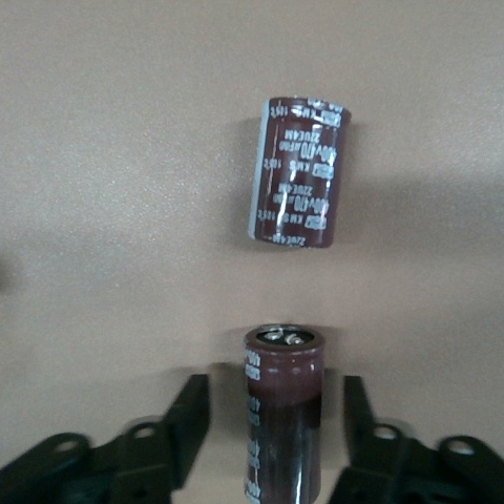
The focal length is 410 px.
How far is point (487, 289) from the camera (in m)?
0.16
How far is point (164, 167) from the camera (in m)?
0.15
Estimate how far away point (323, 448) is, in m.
0.17
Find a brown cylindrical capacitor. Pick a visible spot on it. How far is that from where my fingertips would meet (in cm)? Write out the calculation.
Where the fingertips would meet: at (274, 410), depth ≈ 16.4 cm
Brown cylindrical capacitor: at (284, 354), depth ≈ 13.7 cm
Ahead = object depth - fingertip depth = 13.7 - 16.4 = -2.7 cm
Right of the fingertips ≈ 0.5 cm
Down from the fingertips ≈ -2.9 cm
Straight-line distance = √(ahead² + right² + down²) = √((-2.7)² + 0.5² + (-2.9)²) = 4.0 cm
